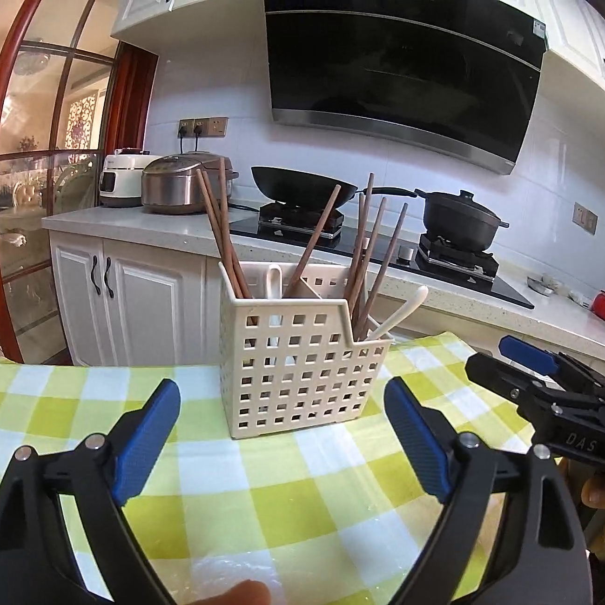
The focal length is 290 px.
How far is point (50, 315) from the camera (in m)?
1.08
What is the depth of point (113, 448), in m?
0.07
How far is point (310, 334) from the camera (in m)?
0.21
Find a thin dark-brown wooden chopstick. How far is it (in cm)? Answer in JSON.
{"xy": [333, 196], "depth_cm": 27.0}
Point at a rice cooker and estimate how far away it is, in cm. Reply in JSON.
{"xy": [124, 166], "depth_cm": 89.3}
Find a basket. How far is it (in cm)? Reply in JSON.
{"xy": [295, 368], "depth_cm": 22.2}
